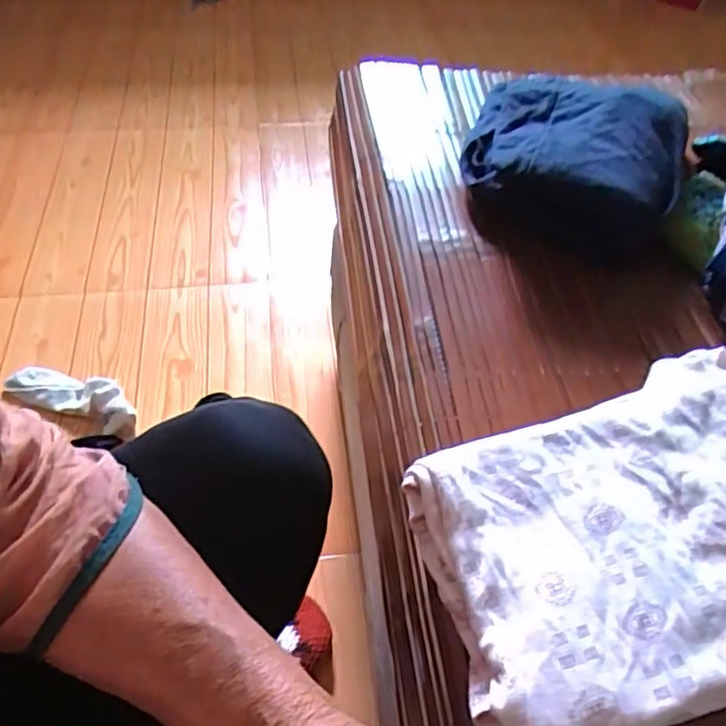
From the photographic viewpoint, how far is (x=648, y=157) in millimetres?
519

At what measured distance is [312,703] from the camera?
24.6cm

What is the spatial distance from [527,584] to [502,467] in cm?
7.0

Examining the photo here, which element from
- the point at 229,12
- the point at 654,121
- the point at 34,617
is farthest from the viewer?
the point at 229,12

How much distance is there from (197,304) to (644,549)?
85.7cm

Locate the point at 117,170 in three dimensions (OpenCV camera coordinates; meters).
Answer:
(-0.522, -0.410, 1.324)

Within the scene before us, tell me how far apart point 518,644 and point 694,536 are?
0.126 metres

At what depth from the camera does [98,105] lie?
1509 millimetres

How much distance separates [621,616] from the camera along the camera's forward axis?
12.73 inches

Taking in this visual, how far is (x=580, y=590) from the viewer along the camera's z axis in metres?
0.328

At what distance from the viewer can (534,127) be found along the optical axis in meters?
0.537

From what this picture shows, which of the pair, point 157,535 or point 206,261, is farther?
point 206,261

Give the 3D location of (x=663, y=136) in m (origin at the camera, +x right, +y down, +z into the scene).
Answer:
(0.260, -0.196, 0.538)

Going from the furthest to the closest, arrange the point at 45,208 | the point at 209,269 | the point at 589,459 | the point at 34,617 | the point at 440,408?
the point at 45,208
the point at 209,269
the point at 440,408
the point at 589,459
the point at 34,617

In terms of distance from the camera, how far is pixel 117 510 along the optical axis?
29.2cm

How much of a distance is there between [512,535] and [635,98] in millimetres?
418

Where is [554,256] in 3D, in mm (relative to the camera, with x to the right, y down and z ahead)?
(166, -92, 538)

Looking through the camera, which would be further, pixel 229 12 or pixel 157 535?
pixel 229 12

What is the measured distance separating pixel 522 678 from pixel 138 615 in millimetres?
181

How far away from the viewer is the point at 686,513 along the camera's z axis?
0.363 meters

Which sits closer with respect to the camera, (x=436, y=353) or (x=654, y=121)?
(x=436, y=353)

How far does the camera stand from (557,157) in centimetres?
49.9

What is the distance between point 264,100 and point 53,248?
692 millimetres
